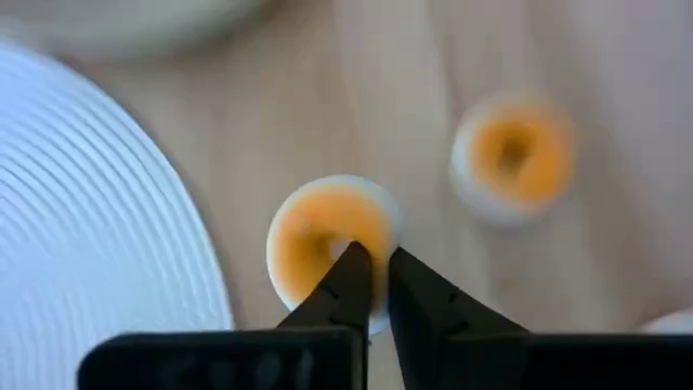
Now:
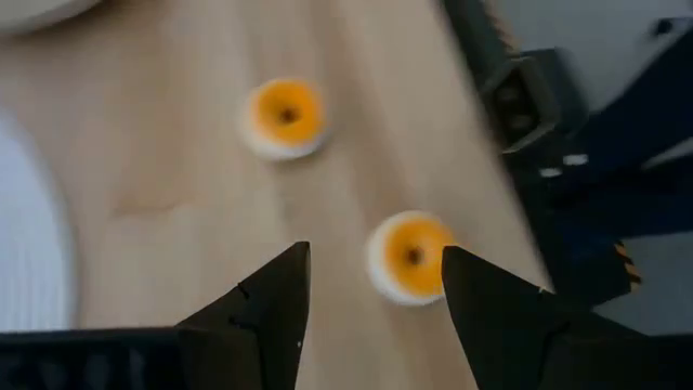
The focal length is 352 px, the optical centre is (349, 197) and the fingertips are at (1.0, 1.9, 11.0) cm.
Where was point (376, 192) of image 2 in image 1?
[619, 269]
